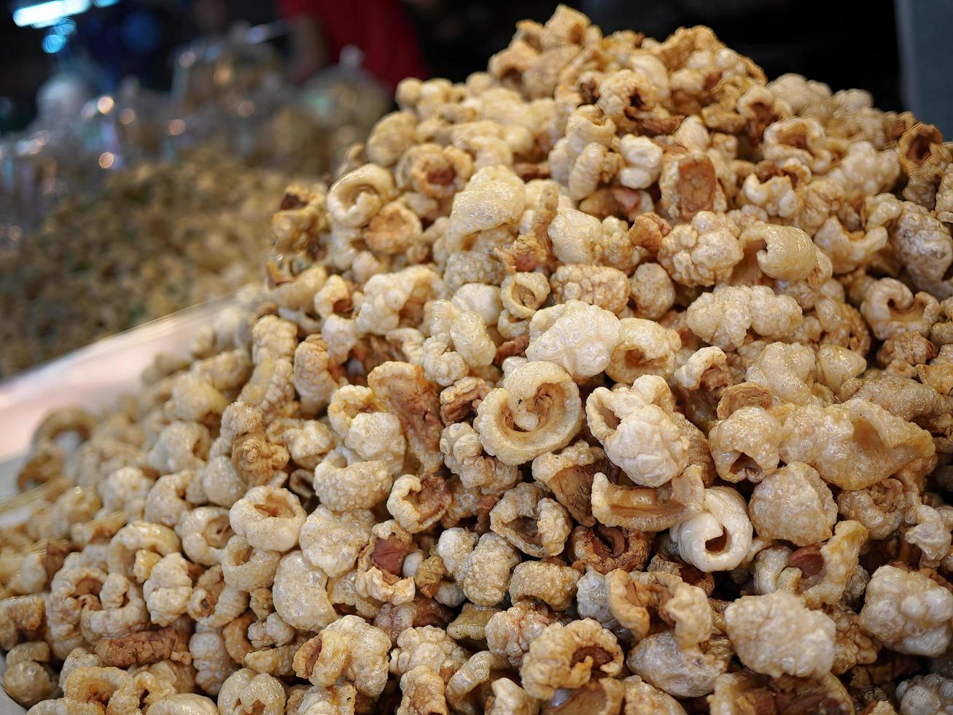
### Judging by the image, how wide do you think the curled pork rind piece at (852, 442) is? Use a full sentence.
The estimated width of the curled pork rind piece at (852, 442) is 3.0 centimetres.

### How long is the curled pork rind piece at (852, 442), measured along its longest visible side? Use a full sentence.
From one end to the other, the curled pork rind piece at (852, 442) is roughly 5.2 centimetres.

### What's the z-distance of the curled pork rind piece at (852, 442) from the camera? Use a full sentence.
The camera is separated from the curled pork rind piece at (852, 442) by 39.3 centimetres.

